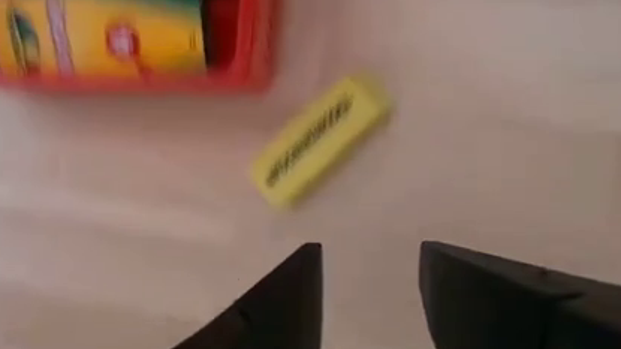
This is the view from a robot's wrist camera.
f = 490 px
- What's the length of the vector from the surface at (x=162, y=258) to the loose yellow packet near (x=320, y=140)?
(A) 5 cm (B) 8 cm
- (B)
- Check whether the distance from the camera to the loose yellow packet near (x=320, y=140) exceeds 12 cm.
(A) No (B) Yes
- (B)
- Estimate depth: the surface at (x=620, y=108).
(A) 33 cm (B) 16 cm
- (B)
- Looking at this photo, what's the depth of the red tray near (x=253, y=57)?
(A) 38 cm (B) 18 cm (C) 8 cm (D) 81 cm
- (B)
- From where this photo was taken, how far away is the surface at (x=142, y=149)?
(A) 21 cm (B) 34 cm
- (A)
